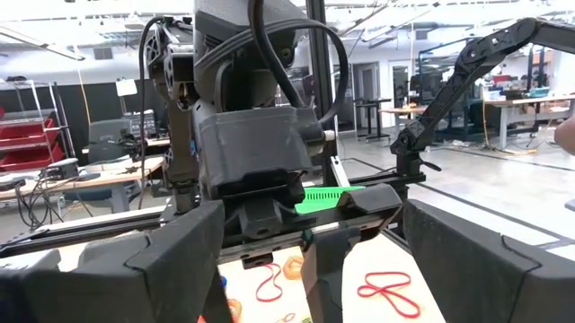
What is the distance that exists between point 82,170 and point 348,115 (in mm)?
4032

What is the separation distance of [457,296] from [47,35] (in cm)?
556.5

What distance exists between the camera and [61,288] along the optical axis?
0.04 metres

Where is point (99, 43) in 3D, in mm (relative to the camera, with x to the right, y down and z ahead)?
(-2808, -1779, 4241)

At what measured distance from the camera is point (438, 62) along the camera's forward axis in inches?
194.14

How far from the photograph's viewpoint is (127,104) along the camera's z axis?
400.8cm

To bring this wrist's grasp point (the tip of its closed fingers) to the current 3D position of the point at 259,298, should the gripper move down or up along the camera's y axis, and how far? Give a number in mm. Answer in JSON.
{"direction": "down", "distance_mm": 159}

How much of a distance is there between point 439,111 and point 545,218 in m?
2.37

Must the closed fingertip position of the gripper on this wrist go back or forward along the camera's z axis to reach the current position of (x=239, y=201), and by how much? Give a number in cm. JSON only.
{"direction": "forward", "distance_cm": 3.9}

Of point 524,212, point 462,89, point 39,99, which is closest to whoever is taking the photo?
point 462,89

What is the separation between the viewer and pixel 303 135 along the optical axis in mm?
141

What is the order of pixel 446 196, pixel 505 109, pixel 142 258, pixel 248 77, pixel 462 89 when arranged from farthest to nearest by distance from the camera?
pixel 505 109 > pixel 446 196 > pixel 462 89 > pixel 248 77 > pixel 142 258

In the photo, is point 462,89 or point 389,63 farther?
point 389,63

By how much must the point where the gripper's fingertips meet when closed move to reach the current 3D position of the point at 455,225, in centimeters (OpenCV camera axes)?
(3.6, -0.2, -2.9)

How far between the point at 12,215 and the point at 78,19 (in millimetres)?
2863

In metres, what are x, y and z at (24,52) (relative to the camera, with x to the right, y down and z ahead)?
(-3.668, -1.546, 3.988)

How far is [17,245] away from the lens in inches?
23.97

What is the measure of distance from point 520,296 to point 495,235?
0.061ft

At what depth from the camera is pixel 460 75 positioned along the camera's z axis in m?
0.68

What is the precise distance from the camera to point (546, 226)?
2.18 meters

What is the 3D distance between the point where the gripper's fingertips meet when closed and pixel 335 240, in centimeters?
6.1

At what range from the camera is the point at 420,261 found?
95 mm

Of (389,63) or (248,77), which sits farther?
(389,63)

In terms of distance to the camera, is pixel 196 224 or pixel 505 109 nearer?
pixel 196 224

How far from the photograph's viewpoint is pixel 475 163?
4.05 m

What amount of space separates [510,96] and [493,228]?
132.78 inches

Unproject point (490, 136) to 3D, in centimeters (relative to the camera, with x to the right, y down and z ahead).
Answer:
(329.2, -44.9, 474.1)
